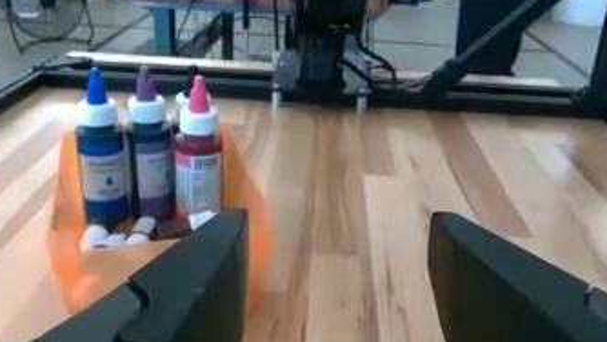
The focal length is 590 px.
checking depth order, the surface at <162, 26> or the surface at <560, 104> nearer the camera? Answer: the surface at <560, 104>
The surface at <155, 115> is how far from the camera? Answer: 43.0 cm
Which is farther away in this picture, the surface at <182, 288> or the surface at <569, 264>? Answer: the surface at <569, 264>
Range to the surface at <102, 315>? Answer: 6.6 cm
I'd like to know the distance between the surface at <162, 26> and the surface at <560, 104>. Answer: 144.7 cm
